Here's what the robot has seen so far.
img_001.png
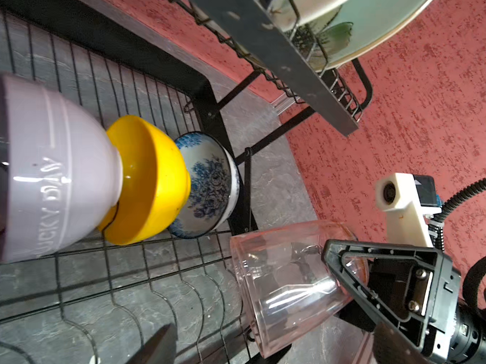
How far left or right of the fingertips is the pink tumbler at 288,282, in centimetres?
1.0 centimetres right
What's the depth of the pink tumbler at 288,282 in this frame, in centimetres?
around 16.1 centimetres
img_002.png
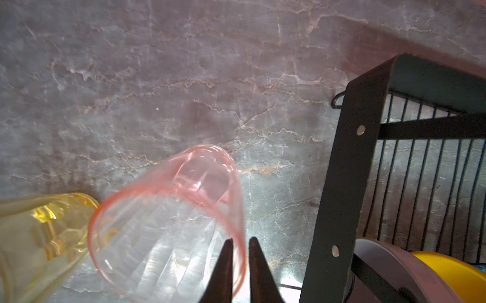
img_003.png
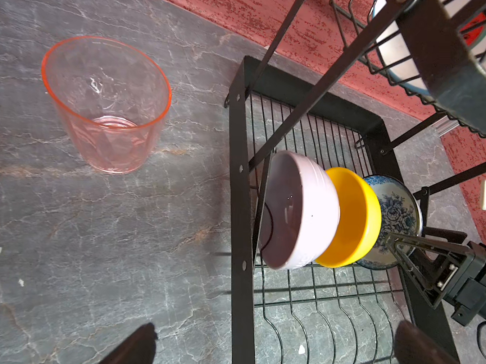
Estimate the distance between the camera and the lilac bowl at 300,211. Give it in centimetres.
around 21.0 centimetres
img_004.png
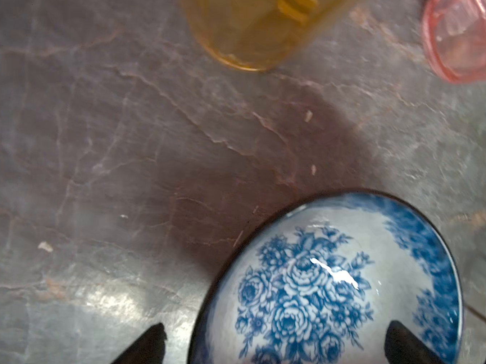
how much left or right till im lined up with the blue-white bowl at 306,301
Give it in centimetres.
2.0 centimetres right
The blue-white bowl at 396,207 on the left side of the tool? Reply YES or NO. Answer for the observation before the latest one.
NO
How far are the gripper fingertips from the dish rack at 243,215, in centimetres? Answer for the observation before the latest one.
around 15.3 centimetres
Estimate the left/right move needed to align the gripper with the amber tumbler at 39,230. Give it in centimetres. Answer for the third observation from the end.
13.3 centimetres left
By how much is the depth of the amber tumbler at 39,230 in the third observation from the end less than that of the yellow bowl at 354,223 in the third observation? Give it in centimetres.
14.4 centimetres
